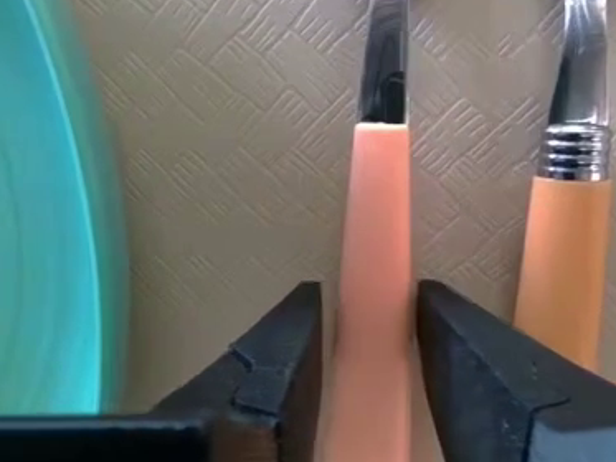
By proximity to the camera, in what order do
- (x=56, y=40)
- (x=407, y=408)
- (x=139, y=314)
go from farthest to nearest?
1. (x=139, y=314)
2. (x=407, y=408)
3. (x=56, y=40)

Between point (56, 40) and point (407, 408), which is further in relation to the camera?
point (407, 408)

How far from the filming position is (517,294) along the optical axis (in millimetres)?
107

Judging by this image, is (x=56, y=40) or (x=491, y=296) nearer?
(x=56, y=40)

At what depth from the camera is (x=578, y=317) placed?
10.0cm

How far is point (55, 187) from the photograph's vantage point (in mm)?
122

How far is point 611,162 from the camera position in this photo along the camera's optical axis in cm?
9.8

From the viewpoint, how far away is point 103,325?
0.298ft

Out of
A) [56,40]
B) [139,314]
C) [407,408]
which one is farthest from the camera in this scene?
[139,314]

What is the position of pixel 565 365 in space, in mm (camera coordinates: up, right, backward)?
(-18, 34, -70)

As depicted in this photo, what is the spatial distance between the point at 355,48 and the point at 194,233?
0.05 meters

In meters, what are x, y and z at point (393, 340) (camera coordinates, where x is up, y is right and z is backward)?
(-0.021, 0.017, -0.105)

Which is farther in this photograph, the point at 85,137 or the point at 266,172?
the point at 266,172

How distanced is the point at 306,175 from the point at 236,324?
1.53 inches

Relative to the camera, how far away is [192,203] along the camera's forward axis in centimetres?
12.1

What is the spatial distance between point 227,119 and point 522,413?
81 mm

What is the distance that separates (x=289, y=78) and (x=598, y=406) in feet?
0.26

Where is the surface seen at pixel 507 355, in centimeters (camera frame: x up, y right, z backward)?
(-1.7, 2.7, -7.3)

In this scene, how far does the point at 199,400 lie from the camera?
6.1 centimetres

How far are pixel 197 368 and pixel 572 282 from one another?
85 mm

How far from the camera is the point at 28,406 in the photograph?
5.31 inches

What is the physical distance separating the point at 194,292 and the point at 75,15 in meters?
0.07

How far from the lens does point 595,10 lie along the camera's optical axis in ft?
0.30
